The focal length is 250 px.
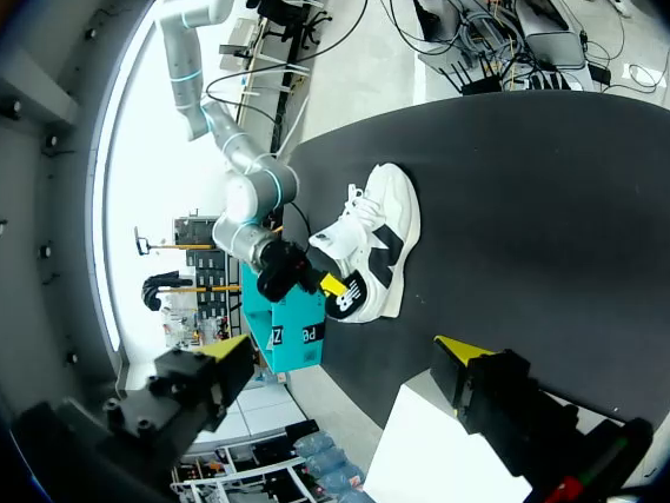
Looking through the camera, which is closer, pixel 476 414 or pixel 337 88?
pixel 476 414

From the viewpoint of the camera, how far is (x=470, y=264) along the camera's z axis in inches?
12.88

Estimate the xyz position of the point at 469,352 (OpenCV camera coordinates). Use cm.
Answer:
(5.1, 3.8, 7.9)

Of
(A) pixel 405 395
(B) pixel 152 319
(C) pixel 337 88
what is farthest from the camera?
(B) pixel 152 319

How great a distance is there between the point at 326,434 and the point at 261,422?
2.795ft

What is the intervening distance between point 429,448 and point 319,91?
293.1 cm

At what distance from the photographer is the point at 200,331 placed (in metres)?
3.21

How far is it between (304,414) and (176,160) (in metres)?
3.69

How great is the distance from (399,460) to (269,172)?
526mm

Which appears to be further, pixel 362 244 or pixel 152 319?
pixel 152 319

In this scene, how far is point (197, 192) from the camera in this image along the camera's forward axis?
2807 mm

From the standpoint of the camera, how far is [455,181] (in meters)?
0.34

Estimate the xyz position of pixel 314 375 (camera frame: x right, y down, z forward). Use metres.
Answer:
(-0.220, 1.333, 2.441)

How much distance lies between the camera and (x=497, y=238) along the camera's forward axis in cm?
28.8

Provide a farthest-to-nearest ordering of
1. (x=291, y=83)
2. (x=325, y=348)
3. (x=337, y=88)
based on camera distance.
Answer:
(x=291, y=83) → (x=337, y=88) → (x=325, y=348)

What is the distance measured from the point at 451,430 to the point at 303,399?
10.398 feet

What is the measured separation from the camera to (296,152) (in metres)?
0.87

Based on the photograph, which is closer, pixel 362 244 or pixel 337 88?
pixel 362 244

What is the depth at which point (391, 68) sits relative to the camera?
1429 millimetres

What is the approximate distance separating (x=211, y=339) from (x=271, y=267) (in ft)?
11.49

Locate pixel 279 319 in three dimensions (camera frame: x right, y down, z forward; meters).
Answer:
(-0.142, 0.175, 0.610)

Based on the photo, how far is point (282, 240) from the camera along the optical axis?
494 millimetres

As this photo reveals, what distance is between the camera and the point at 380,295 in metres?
0.41
